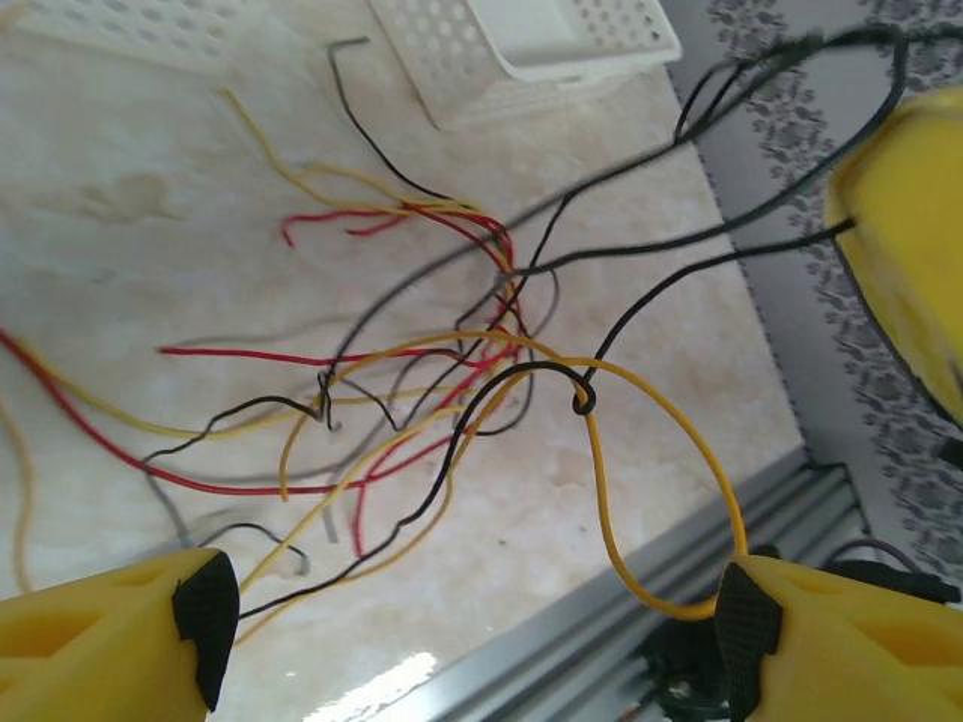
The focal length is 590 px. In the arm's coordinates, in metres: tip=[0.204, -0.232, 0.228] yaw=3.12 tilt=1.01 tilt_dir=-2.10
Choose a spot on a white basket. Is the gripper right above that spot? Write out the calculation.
White basket: at (483, 59)
Going straight down, the gripper lands at: (164, 590)
Error right in the picture ≈ 0.106 m
Error up in the picture ≈ 0.309 m
Picture right, in the arm's axes = (cos(yaw), sin(yaw)) = (cos(3.12), sin(3.12)) = (-1.000, 0.022)
Picture up, in the arm's axes = (-sin(yaw), cos(yaw)) = (-0.022, -1.000)
Move = error right * picture right + error up * picture up = 0.106 * (-1.000, 0.022) + 0.309 * (-0.022, -1.000) = (-0.113, -0.307) m
Goal = tip + move = (0.204, -0.232) + (-0.113, -0.307) = (0.091, -0.539) m
Length of the move = sqrt((-0.113)^2 + (-0.307)^2) = 0.327 m
Lined up (within 0.02 m)? 0.327 >= 0.02, so no
